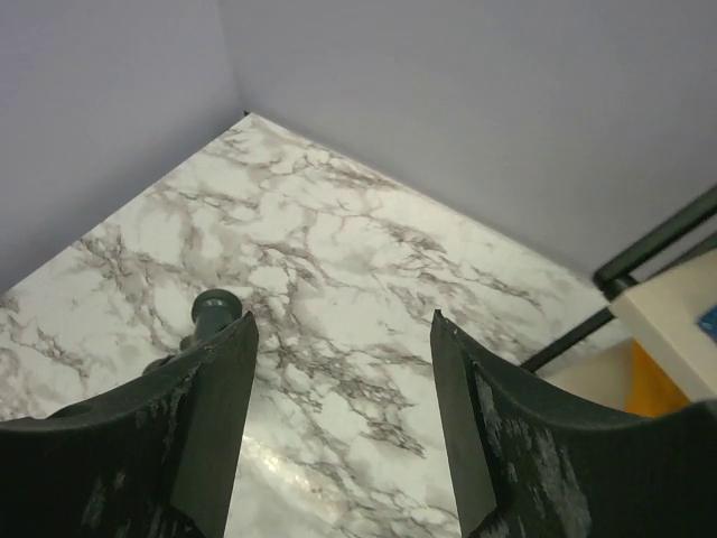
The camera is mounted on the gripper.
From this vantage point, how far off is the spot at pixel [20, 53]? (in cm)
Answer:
48.3 centimetres
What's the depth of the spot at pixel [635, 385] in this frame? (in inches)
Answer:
18.3 inches
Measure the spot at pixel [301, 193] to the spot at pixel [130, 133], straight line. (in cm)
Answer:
26.5 centimetres
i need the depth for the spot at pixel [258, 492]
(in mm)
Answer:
445 millimetres
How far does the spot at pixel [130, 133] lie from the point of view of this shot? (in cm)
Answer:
64.3 centimetres
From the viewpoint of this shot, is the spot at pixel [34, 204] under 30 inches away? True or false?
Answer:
true
